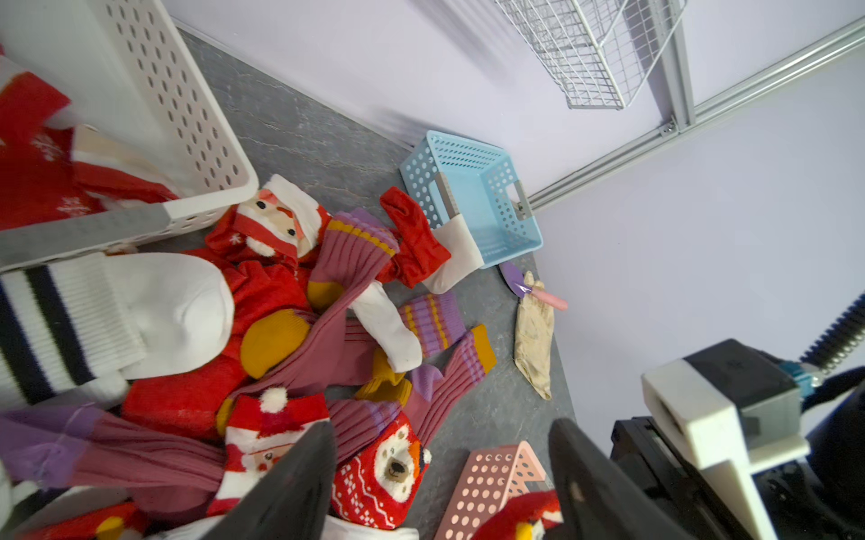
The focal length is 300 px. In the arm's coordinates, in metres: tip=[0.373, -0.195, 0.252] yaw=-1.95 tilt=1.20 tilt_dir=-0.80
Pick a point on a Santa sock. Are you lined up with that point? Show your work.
Santa sock: pixel (376, 482)
Where the gripper would land if lowered straight down: (234, 452)
Gap right in the image: about 0.121 m
Gap up in the image: about -0.020 m
Image right, in the arm's axes = (cos(yaw), sin(yaw)) = (cos(-1.95), sin(-1.95)) = (-0.370, -0.929)
Image up, in the arm's axes = (-sin(yaw), cos(yaw)) = (0.929, -0.370)
Move = gap right * image right + gap up * image up = 0.121 * (-0.370, -0.929) + (-0.020) * (0.929, -0.370) = (-0.063, -0.105) m
Goal = tip + move = (0.373, -0.195) + (-0.063, -0.105) = (0.310, -0.300) m
Distance to move = sqrt((-0.063)^2 + (-0.105)^2) = 0.122 m
Lined up (within 0.02 m)? 0.122 >= 0.02, so no
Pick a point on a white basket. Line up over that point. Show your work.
White basket: pixel (106, 49)
Where the gripper would land if lowered straight down: (234, 452)
Gap right in the image: about -0.178 m
Gap up in the image: about 0.273 m
Image right, in the arm's axes = (cos(yaw), sin(yaw)) = (cos(-1.95), sin(-1.95)) = (-0.370, -0.929)
Image up, in the arm's axes = (-sin(yaw), cos(yaw)) = (0.929, -0.370)
Move = gap right * image right + gap up * image up = -0.178 * (-0.370, -0.929) + 0.273 * (0.929, -0.370) = (0.319, 0.064) m
Goal = tip + move = (0.373, -0.195) + (0.319, 0.064) = (0.692, -0.131) m
Distance to move = sqrt(0.319^2 + 0.064^2) = 0.325 m
Lined up before the move (within 0.02 m)? 0.325 >= 0.02, so no
